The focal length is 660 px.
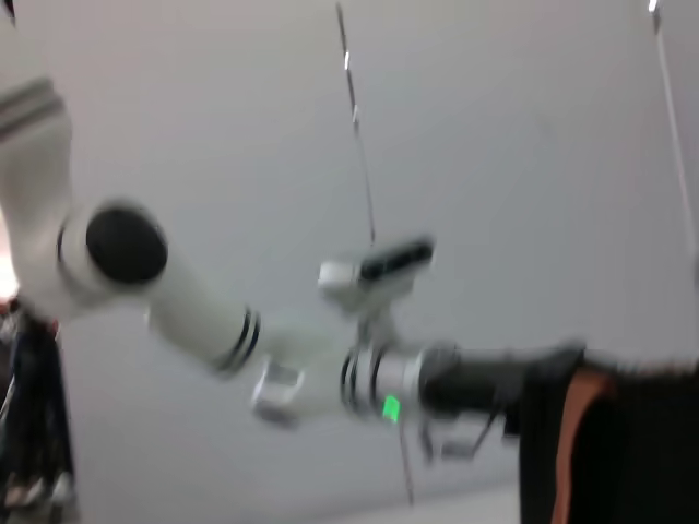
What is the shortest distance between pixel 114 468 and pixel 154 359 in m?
0.136

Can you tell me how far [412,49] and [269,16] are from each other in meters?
0.184

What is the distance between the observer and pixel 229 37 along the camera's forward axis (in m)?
0.829

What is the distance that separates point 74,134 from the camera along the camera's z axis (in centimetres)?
80.8

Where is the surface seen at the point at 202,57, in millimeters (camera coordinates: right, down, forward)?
(-191, -256, 826)

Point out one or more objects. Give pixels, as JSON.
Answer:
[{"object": "bag", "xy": [634, 448]}]

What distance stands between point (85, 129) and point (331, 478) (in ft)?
1.708

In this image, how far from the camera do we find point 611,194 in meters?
0.860

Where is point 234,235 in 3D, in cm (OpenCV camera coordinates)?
(-15.2, -3.5, 82.1)

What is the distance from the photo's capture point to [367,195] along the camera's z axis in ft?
2.744

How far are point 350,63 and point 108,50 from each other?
11.65 inches

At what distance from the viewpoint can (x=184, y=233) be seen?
32.13 inches

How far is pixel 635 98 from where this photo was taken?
0.865 metres

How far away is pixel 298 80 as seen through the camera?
834 mm

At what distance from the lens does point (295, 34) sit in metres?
0.835
